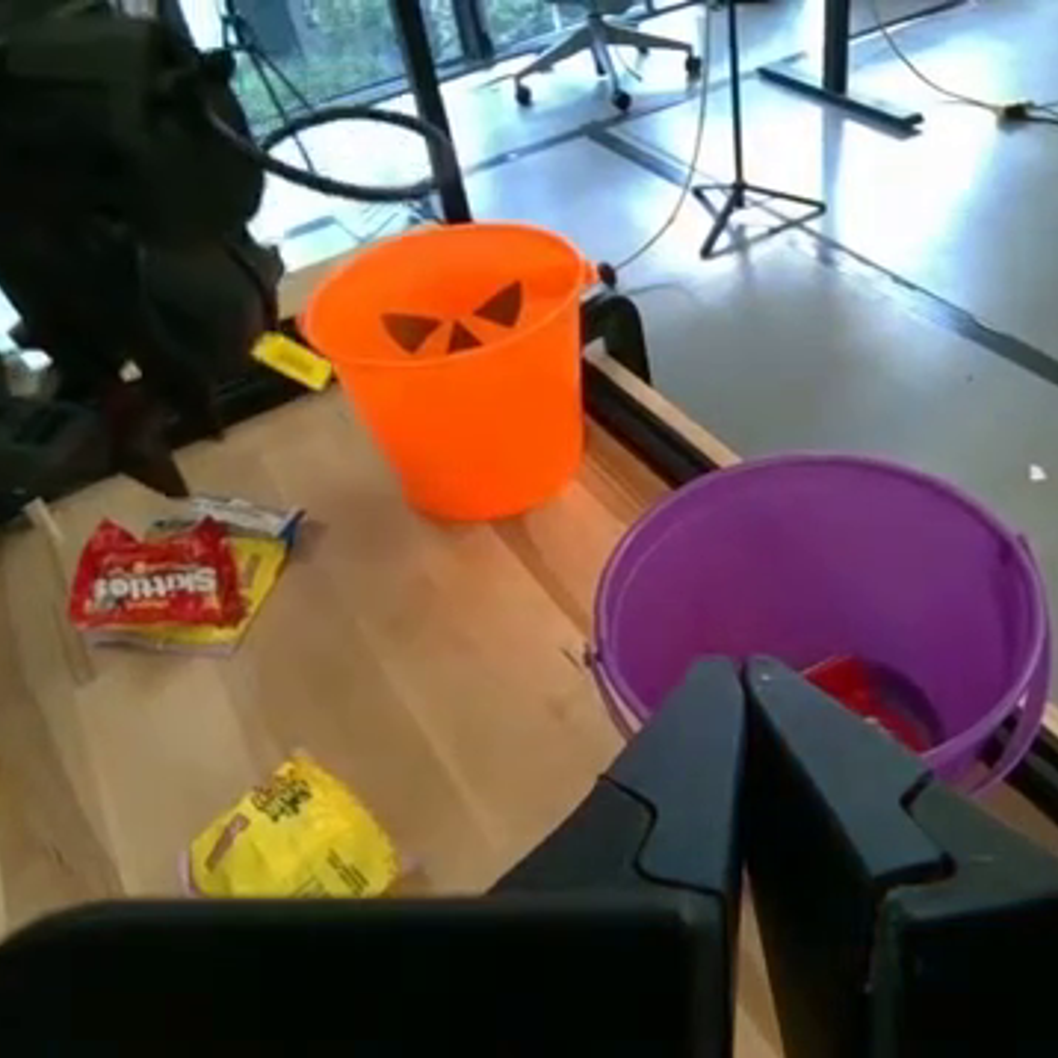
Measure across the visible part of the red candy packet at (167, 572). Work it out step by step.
Actual span ≈ 7.7 cm
Endpoints: (74, 575), (233, 571)
Apparent span = √((233 − 74)² + (575 − 571)²) = 159 px
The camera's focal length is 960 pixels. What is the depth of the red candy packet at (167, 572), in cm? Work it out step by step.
Depth = focal length × actual span ÷ apparent span = 960 × 7.7 ÷ 159 = 46.5 cm
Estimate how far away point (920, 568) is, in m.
0.366
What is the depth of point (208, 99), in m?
0.338
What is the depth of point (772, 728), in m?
0.085
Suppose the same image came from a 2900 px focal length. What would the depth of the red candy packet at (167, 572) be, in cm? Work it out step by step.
Depth = focal length × actual span ÷ apparent span = 2900 × 7.7 ÷ 159 = 140.4 cm
